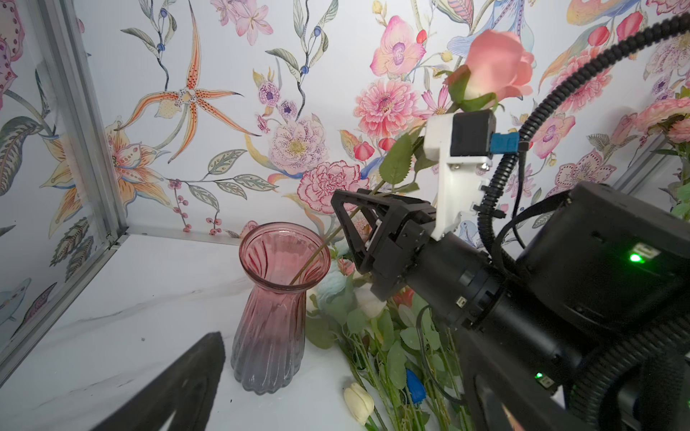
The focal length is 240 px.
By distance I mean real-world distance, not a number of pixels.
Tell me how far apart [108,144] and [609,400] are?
0.687m

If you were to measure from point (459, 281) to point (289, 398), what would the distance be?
0.310 meters

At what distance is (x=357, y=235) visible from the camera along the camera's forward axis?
0.223 meters

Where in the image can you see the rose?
(497, 67)

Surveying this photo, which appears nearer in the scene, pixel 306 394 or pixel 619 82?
pixel 306 394

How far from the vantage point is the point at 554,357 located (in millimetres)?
143

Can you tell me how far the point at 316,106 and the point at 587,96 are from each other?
1.872 ft

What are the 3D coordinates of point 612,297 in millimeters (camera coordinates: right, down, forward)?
(136, 41, 121)

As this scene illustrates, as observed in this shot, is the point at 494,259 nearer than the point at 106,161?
Yes

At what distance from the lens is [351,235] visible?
0.735 feet

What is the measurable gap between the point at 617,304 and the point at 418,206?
0.126m

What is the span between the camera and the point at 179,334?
37.2 centimetres

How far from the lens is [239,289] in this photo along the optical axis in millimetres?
461

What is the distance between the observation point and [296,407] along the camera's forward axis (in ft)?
1.107

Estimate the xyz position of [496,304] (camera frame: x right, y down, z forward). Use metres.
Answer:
(0.102, 0.058, 0.159)

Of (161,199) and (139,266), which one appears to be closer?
(139,266)

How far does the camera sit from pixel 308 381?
36.6cm

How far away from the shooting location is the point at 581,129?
0.550m
